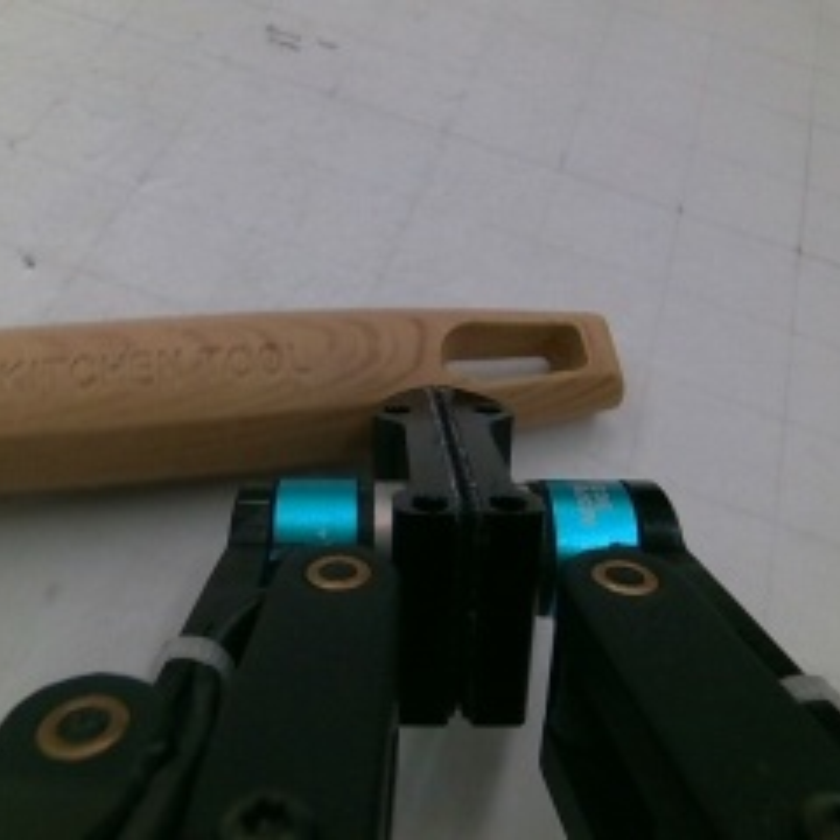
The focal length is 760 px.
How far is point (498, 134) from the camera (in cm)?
15.4
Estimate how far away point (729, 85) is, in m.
0.170
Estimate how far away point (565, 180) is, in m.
0.149
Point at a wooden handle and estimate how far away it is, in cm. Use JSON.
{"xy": [225, 393], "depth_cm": 10.0}
